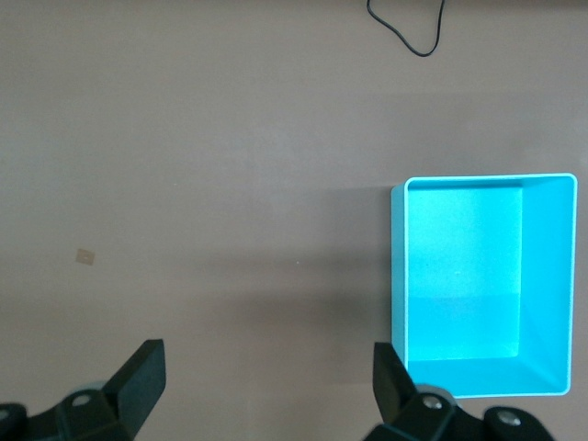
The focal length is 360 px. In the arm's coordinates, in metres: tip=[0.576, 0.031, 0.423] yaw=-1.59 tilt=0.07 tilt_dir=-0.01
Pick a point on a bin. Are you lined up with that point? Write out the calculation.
Bin: at (398, 265)
Spot straight below the gripper: (287, 247)
Gap right in the image ≈ 0.170 m
Gap up in the image ≈ -0.027 m
Image right, in the arm's axes = (cos(yaw), sin(yaw)) = (cos(-1.59), sin(-1.59)) = (-0.019, -1.000)
Image up, in the arm's axes = (-sin(yaw), cos(yaw)) = (1.000, -0.019)
Move = gap right × image right + gap up × image up = 0.170 × (-0.019, -1.000) + (-0.027) × (1.000, -0.019) = (-0.030, -0.169) m
New position = tip + move = (0.576, 0.031) + (-0.030, -0.169) = (0.546, -0.138) m
Distance to move = √((-0.030)² + (-0.169)²) = 0.172 m
Lined up (within 0.02 m)? 0.172 ≥ 0.02, so no
